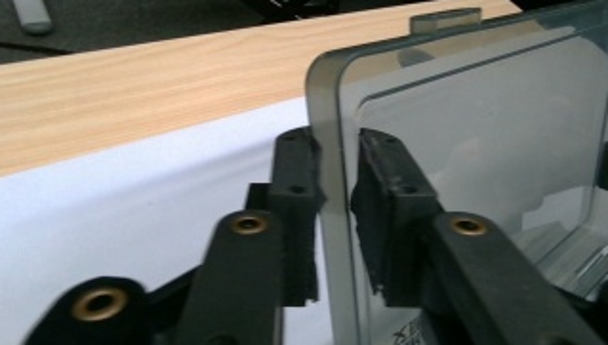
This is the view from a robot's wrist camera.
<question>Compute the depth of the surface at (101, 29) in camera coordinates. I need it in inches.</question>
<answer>46.3</answer>
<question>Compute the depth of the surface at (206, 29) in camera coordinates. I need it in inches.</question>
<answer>51.5</answer>
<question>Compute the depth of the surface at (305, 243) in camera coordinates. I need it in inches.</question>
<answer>3.2</answer>
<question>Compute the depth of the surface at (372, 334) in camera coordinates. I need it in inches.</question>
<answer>4.6</answer>
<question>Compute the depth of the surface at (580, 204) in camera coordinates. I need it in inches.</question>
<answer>8.9</answer>
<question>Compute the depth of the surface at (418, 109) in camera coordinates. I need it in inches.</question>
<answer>4.9</answer>
